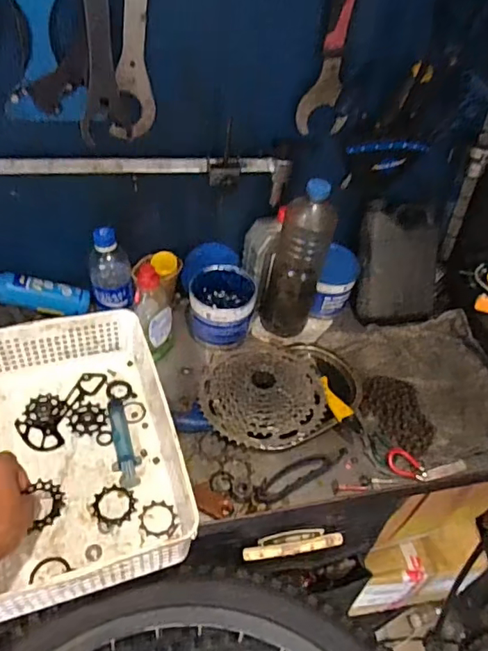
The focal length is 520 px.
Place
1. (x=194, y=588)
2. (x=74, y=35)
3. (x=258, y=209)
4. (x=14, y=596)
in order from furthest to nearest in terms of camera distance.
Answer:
1. (x=258, y=209)
2. (x=194, y=588)
3. (x=74, y=35)
4. (x=14, y=596)

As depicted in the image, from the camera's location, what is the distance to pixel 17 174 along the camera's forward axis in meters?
0.675

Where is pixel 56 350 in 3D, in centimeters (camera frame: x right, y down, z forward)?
(-25.6, 3.5, 71.2)

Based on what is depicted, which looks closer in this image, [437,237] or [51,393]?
[51,393]

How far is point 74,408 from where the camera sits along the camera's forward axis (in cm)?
68.1

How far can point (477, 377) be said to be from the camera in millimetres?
809

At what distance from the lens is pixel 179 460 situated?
1.846 feet

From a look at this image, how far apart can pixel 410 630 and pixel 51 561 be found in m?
1.108

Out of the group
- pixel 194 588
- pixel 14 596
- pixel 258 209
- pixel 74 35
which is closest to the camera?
pixel 14 596

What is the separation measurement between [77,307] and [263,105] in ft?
1.343

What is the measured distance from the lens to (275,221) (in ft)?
2.596

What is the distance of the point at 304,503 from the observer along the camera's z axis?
64.7 centimetres

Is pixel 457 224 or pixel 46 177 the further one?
pixel 457 224

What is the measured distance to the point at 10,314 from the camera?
772mm

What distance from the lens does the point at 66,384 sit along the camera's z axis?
0.710 metres

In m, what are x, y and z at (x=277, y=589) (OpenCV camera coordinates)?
(0.044, 0.343, 0.676)

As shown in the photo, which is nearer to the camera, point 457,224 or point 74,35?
point 74,35

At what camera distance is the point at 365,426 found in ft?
2.423

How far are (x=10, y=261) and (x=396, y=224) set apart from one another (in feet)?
1.980

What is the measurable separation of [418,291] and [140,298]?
0.474m

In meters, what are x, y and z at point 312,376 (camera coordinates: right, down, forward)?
(0.100, 0.074, 0.757)

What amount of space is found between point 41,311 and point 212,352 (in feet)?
0.883

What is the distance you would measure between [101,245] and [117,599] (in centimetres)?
46.9
